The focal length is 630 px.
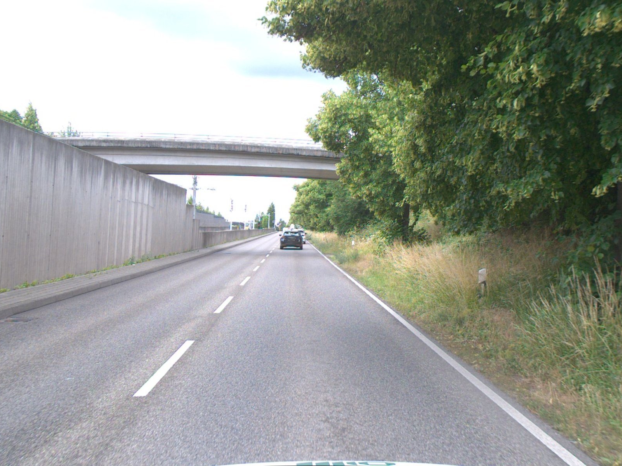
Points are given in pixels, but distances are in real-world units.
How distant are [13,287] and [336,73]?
26.5 feet

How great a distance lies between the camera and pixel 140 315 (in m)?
11.3

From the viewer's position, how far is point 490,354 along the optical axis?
796 centimetres

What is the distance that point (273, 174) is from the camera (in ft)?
137

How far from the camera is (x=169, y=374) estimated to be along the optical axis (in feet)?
22.1

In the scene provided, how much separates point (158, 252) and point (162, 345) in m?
19.4

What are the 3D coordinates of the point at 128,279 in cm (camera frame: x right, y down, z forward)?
(-538, 130, 1856)

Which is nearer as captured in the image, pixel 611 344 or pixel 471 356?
pixel 611 344

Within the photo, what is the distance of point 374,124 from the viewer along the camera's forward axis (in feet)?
77.1

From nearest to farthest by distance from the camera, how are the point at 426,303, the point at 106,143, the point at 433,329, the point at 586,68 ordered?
the point at 586,68 < the point at 433,329 < the point at 426,303 < the point at 106,143

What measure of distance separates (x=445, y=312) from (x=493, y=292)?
4.22 ft

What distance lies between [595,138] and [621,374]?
7.59 ft

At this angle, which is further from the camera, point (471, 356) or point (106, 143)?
point (106, 143)

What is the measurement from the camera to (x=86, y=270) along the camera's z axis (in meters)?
18.0

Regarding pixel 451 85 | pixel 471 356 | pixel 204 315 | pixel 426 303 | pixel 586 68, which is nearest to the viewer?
pixel 586 68

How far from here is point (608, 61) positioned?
19.3ft

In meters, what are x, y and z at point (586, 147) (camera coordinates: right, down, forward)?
(3.35, -0.99, 7.61)

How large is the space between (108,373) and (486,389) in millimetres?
4006

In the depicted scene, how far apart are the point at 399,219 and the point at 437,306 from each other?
40.1ft

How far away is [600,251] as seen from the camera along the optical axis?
816 centimetres

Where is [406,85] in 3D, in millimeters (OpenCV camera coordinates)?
(1694, -2519, 11181)

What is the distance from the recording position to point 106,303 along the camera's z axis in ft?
43.2

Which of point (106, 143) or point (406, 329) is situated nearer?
point (406, 329)
